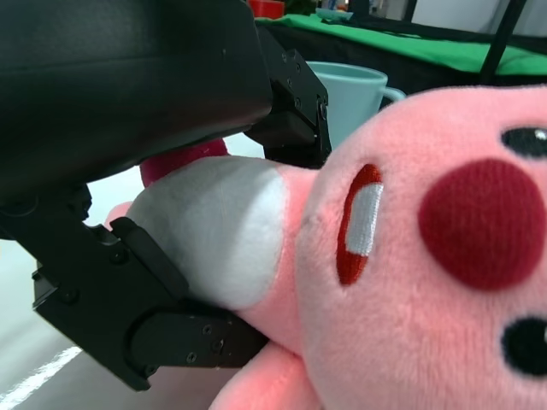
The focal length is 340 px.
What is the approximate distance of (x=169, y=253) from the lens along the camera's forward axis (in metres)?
0.10

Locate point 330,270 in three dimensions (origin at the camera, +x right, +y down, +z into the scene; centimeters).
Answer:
(1.1, 1.4, 7.4)

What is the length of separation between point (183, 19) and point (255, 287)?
0.06 metres

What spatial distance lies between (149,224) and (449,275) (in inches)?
3.10

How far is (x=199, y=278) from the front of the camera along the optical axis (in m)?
0.09

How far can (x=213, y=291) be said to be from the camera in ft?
0.30

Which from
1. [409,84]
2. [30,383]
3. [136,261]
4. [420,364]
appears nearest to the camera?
[420,364]

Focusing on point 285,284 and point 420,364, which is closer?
point 420,364

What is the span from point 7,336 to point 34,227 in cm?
12.1

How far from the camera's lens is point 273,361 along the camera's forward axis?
8.8 cm

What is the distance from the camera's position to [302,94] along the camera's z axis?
127 millimetres

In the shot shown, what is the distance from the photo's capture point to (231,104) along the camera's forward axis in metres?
0.08

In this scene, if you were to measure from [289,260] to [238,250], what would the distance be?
13mm

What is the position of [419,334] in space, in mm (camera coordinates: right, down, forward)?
(26, 24, 62)

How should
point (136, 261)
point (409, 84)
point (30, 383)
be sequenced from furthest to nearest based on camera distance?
point (409, 84) → point (30, 383) → point (136, 261)

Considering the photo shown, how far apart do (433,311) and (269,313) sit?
0.135ft

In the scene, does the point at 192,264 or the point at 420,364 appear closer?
the point at 420,364

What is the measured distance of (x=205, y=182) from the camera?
9.7 cm

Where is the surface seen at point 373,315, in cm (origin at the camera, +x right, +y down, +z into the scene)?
(1.9, 2.2, 6.7)

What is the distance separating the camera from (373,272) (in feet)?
0.22

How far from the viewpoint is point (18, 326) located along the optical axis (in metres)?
0.16

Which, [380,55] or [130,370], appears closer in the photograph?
[130,370]

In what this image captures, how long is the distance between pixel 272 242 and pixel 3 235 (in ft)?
0.19
